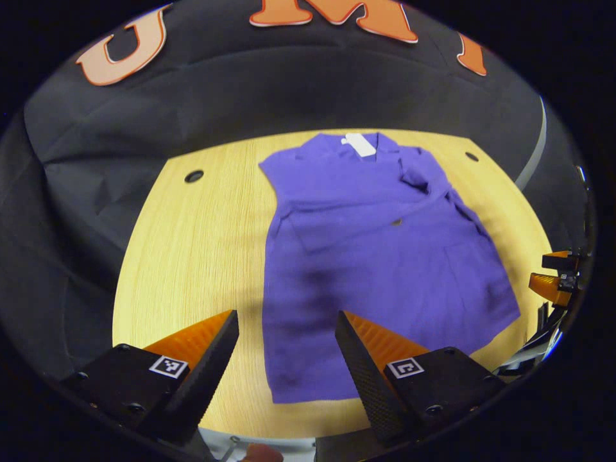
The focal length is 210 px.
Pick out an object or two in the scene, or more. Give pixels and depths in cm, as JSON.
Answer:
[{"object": "desk", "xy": [182, 256], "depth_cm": 33.5}, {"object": "shirt", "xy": [375, 256], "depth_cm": 31.2}]

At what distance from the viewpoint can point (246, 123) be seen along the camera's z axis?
1.562 feet

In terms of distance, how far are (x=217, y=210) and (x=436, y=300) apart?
1.497 ft

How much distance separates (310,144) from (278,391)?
60.1 cm

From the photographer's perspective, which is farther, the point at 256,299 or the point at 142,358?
the point at 256,299

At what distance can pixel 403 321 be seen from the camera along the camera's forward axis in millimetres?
248

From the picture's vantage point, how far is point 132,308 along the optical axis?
26.3cm

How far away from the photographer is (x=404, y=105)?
457 mm

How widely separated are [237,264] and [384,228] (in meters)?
0.260

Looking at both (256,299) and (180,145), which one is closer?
(256,299)

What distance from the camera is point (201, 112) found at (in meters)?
0.392

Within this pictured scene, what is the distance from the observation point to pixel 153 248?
0.349 m

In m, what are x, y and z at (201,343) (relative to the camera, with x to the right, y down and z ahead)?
(-0.058, 0.072, 0.088)

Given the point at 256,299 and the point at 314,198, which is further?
the point at 314,198

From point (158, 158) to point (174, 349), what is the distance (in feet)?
2.240

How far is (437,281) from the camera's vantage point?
0.281m

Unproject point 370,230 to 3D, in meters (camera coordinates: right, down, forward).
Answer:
(0.107, -0.001, 0.340)

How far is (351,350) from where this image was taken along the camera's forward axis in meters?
0.104
